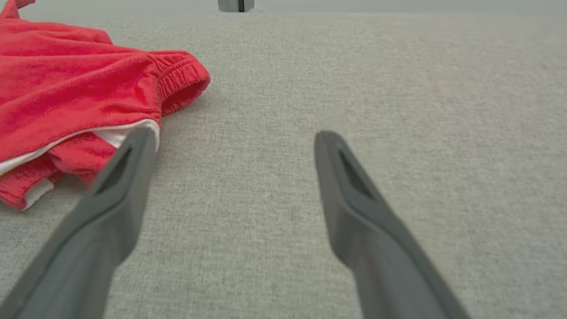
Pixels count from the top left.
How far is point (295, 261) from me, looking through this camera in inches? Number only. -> 7
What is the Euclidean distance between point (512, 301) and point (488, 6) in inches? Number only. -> 24
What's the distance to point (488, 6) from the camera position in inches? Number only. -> 26
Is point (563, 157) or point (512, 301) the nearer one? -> point (512, 301)
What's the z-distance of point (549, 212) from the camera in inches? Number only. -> 8
